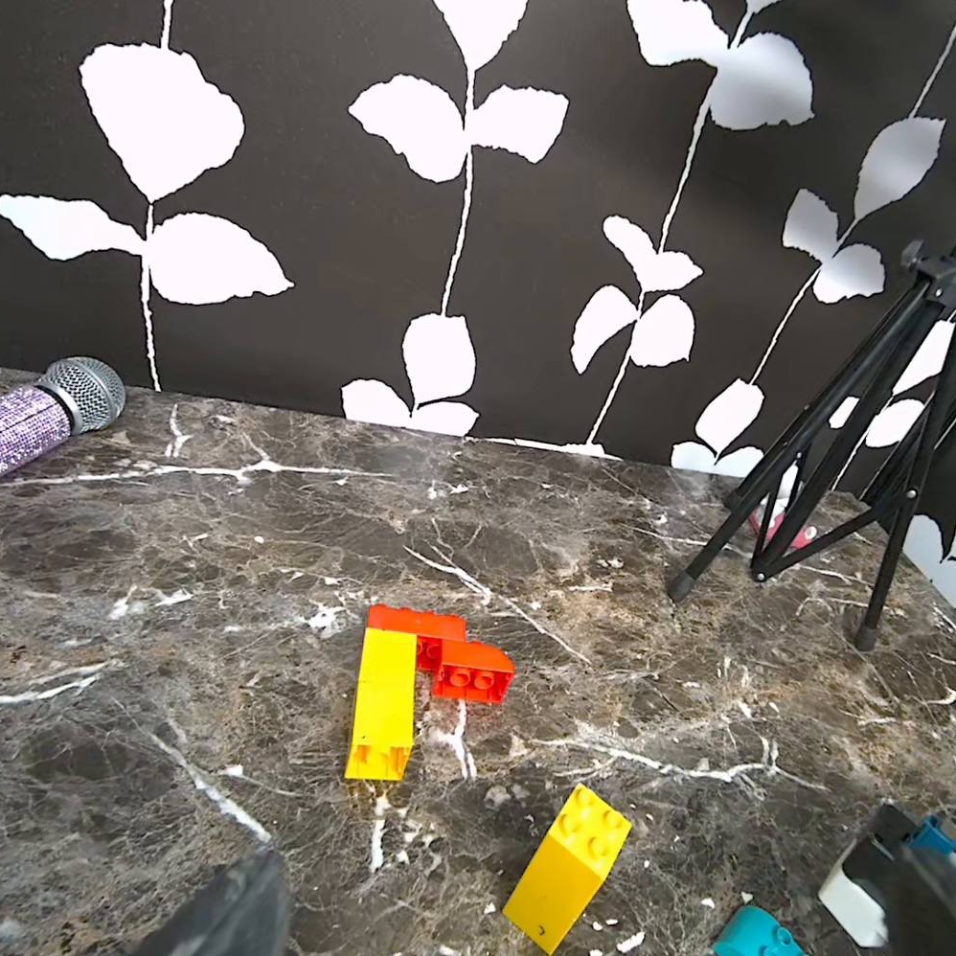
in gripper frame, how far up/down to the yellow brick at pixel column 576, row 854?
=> 17.2 centimetres down
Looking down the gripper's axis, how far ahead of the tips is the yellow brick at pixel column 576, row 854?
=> 13.2 centimetres
